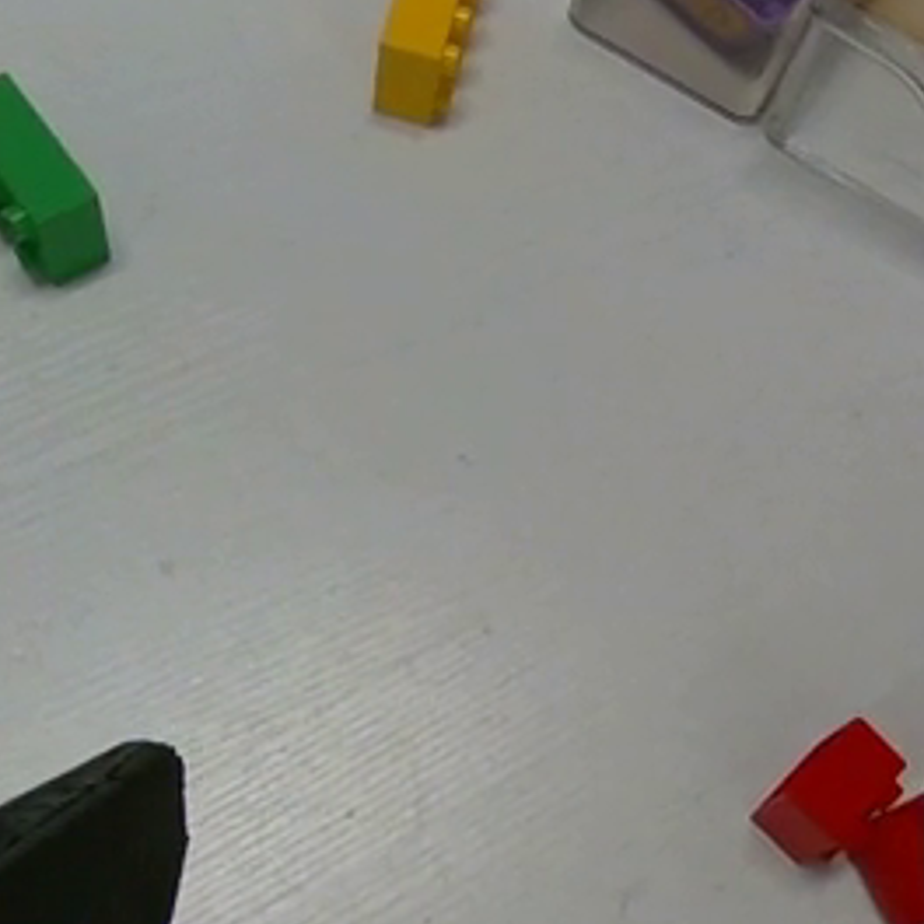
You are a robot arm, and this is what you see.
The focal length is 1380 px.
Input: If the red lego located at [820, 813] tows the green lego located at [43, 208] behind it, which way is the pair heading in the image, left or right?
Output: Right.
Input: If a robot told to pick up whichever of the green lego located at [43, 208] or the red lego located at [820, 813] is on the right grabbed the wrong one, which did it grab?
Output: The green lego.
